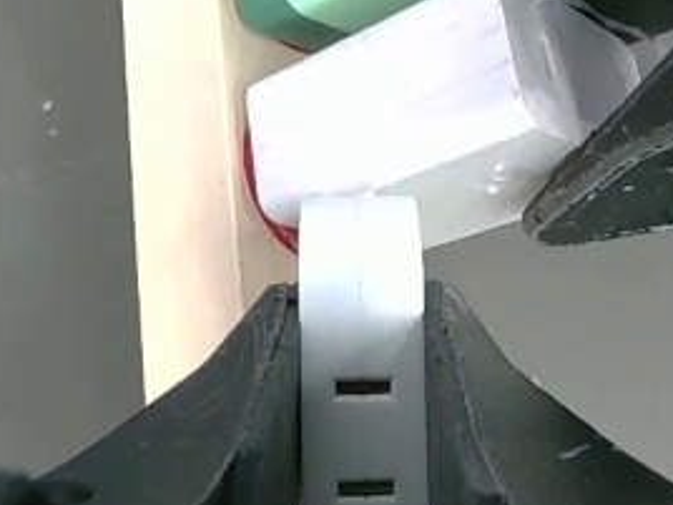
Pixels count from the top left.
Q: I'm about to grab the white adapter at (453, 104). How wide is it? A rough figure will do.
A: 42 millimetres, roughly.
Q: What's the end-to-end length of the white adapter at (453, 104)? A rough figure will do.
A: I make the white adapter at (453, 104) about 71 millimetres.
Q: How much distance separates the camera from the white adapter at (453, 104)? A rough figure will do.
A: I'd say 156 millimetres.
